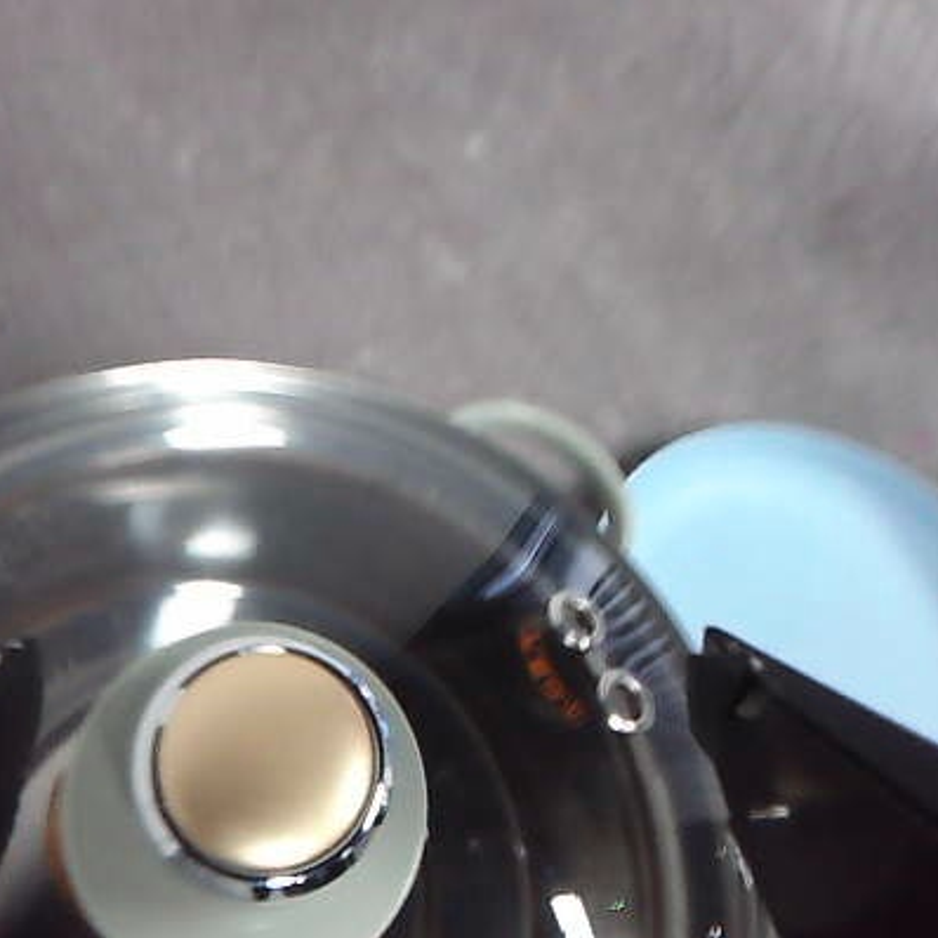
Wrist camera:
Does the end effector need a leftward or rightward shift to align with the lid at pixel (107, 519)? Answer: left
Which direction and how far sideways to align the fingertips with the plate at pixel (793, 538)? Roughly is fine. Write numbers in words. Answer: right by seven inches
